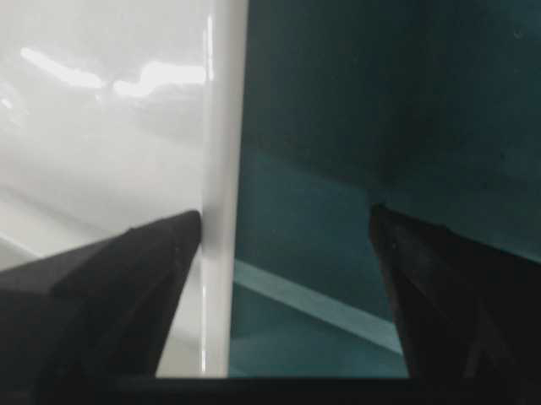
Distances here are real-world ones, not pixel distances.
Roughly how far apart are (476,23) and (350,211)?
0.07 meters

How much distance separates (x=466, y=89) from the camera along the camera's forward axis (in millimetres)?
144

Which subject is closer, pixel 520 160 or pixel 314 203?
pixel 520 160

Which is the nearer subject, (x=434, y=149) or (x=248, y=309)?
(x=434, y=149)

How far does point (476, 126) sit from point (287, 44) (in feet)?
0.20

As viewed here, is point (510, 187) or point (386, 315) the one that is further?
point (386, 315)

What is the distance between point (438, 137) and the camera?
154 millimetres

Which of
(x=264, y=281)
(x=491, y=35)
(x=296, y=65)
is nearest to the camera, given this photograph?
(x=491, y=35)

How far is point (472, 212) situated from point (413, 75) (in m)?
0.04

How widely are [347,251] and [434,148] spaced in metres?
0.05

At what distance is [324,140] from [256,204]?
4.0 cm

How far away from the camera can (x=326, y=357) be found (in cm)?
21.7

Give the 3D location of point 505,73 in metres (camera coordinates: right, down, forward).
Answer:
(0.059, -0.034, 0.136)

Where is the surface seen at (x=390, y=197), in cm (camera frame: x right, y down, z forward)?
(3.8, -0.4, 17.1)

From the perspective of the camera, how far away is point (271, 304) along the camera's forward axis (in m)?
0.22

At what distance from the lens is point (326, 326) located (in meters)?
0.21

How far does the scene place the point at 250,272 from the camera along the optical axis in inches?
8.61

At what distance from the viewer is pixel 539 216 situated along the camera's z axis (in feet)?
0.48

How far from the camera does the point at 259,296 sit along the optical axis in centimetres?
22.3

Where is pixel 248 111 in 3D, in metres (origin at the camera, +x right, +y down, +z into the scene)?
(-0.006, -0.033, 0.186)

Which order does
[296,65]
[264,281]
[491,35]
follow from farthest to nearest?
1. [264,281]
2. [296,65]
3. [491,35]

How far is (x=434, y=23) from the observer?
141 mm
